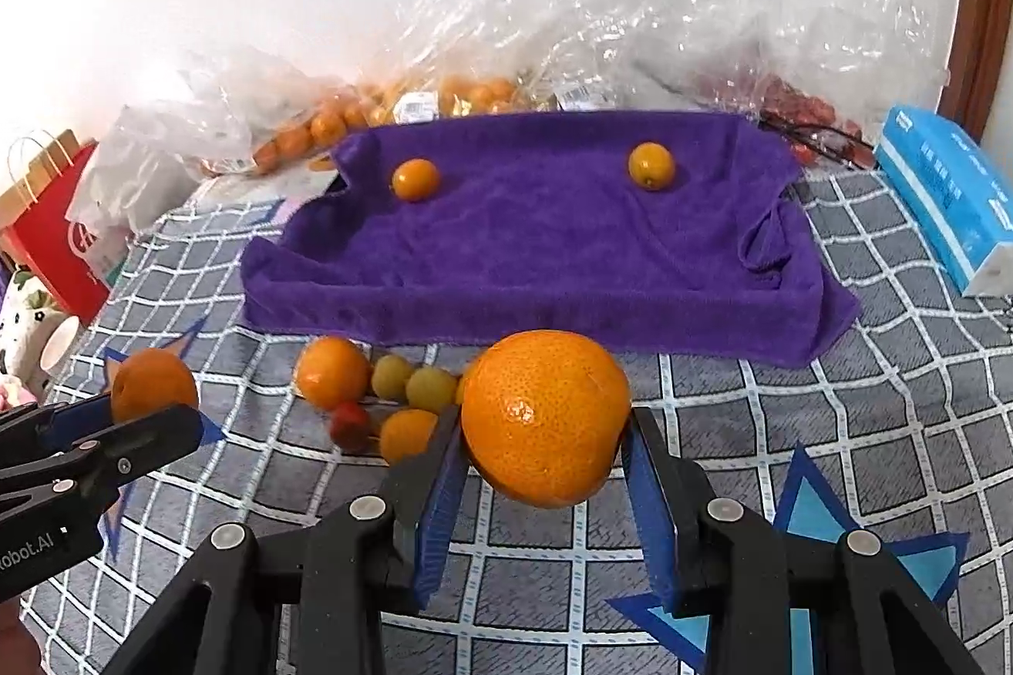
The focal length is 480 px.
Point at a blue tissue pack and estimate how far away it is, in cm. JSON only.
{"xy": [946, 176], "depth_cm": 23.4}
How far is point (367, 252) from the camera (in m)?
0.317
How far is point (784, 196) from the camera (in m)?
0.273
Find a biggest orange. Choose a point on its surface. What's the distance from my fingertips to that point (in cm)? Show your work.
Where the fingertips would meet: pixel (550, 429), depth ≈ 12.9 cm
Biggest orange: pixel (547, 401), depth ≈ 10.0 cm
Ahead = object depth - fingertip depth = 10.0 - 12.9 = -2.9 cm
Right of the fingertips ≈ -0.1 cm
Down from the fingertips ≈ -1.4 cm
Straight-line distance = sqrt(ahead^2 + right^2 + down^2) = sqrt((-2.9)^2 + (-0.1)^2 + (-1.4)^2) = 3.2 cm
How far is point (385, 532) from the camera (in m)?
0.073
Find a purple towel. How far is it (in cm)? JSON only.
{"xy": [539, 231], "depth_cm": 31.5}
